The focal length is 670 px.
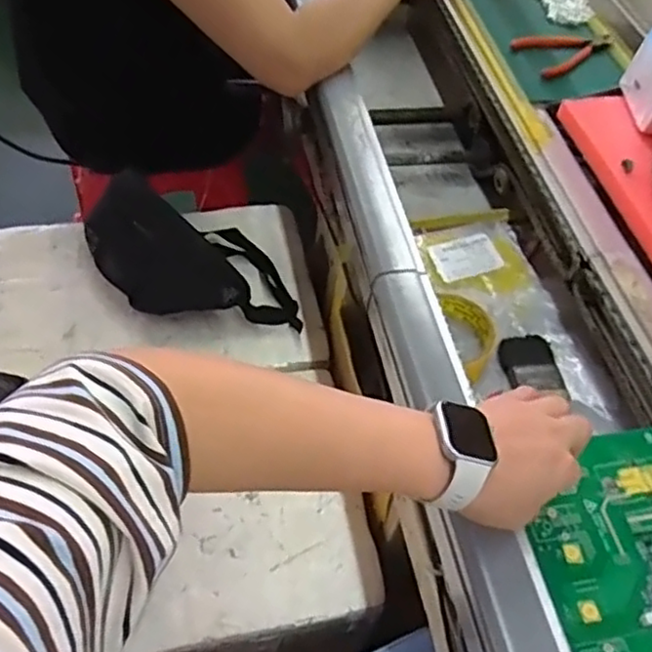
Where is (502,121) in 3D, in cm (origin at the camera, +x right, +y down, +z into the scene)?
(20.0, -23.2, 76.3)

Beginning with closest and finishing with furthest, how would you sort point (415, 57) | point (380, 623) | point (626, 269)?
point (626, 269), point (380, 623), point (415, 57)

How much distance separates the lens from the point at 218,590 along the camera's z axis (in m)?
0.64

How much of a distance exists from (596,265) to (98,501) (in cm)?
50.9

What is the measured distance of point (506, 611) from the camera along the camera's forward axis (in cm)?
42.8

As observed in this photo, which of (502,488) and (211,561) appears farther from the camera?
(211,561)

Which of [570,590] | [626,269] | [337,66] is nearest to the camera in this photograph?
[570,590]

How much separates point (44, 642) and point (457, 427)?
0.27 m

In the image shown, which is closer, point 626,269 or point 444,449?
point 444,449

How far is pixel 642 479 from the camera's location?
0.50 m

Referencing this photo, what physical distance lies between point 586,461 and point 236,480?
285 millimetres

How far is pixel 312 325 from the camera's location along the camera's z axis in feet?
2.79

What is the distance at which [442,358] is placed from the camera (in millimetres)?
544

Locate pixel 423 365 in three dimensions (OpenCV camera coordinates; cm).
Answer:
(7.8, 3.2, 54.1)

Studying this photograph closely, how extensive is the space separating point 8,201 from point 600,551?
176.3 centimetres

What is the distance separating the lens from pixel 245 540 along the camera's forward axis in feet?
2.21

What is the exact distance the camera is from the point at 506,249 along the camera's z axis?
2.433 feet

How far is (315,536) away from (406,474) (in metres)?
0.33

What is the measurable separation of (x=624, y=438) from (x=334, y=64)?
49.9 cm

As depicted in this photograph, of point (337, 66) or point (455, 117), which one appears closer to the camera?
point (337, 66)

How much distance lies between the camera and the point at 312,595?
64.6cm

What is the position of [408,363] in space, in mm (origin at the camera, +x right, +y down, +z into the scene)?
(67, 31, 546)

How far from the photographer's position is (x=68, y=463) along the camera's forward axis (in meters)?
0.28
